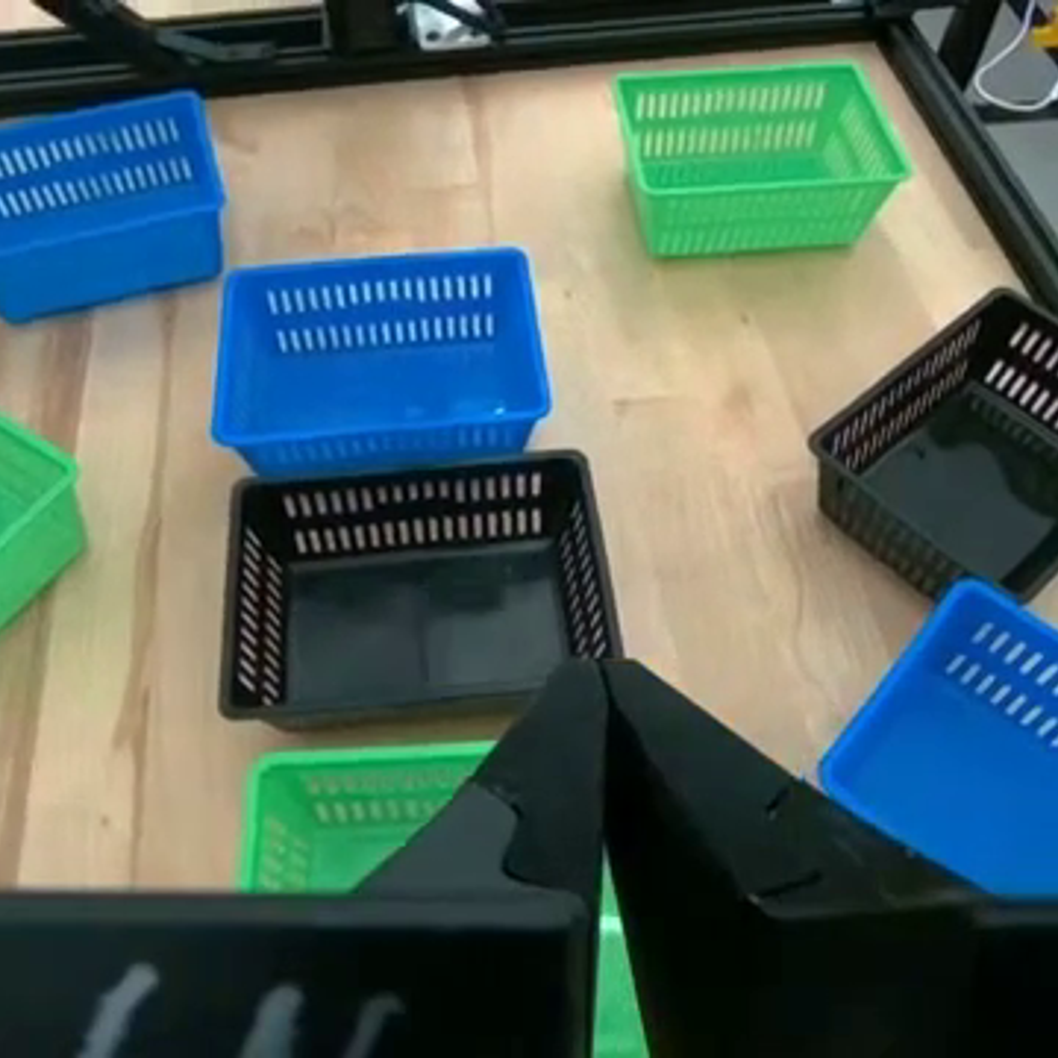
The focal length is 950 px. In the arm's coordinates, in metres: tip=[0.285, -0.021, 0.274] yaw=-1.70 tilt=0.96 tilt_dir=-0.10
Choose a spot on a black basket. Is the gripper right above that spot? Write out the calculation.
Black basket: at (1006, 439)
Spot straight below the gripper: (548, 1025)
Gap right in the image ≈ 0.235 m
Gap up in the image ≈ 0.259 m
Image right, in the arm's axes = (cos(yaw), sin(yaw)) = (cos(-1.70), sin(-1.70)) = (-0.129, -0.992)
Image up, in the arm's axes = (-sin(yaw), cos(yaw)) = (0.992, -0.129)
Move = gap right × image right + gap up × image up = 0.235 × (-0.129, -0.992) + 0.259 × (0.992, -0.129) = (0.227, -0.267) m
Goal = tip + move = (0.285, -0.021) + (0.227, -0.267) = (0.512, -0.288) m
Length of the move = √(0.227² + (-0.267)²) = 0.350 m
Lined up (within 0.02 m)? 0.350 ≥ 0.02, so no
